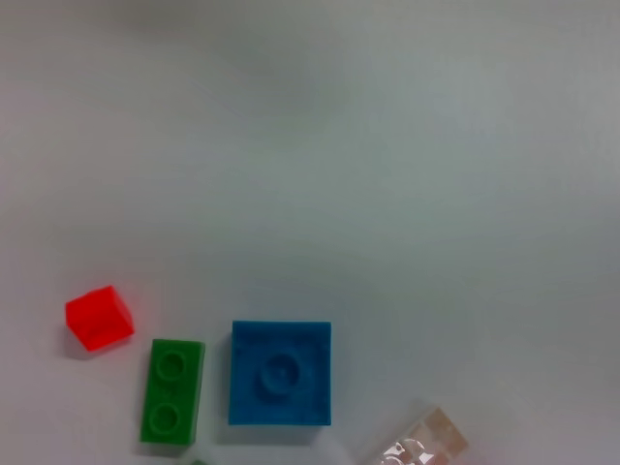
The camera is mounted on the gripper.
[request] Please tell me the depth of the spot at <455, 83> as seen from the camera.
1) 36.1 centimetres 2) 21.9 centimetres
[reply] 2
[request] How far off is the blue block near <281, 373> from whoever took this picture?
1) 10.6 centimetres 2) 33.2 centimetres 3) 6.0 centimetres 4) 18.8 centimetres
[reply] 4
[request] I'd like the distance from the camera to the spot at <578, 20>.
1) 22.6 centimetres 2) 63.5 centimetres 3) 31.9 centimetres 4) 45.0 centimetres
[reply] 1
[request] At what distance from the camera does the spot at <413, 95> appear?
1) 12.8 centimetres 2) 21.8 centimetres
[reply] 2
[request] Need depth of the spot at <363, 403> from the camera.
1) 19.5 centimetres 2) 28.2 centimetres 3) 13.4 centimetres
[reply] 1
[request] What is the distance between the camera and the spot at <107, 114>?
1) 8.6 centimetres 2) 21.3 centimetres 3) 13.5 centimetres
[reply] 2
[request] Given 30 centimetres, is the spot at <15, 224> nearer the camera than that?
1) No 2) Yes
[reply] 2
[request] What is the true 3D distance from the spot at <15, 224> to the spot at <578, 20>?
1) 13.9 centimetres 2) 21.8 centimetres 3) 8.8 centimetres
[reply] 2
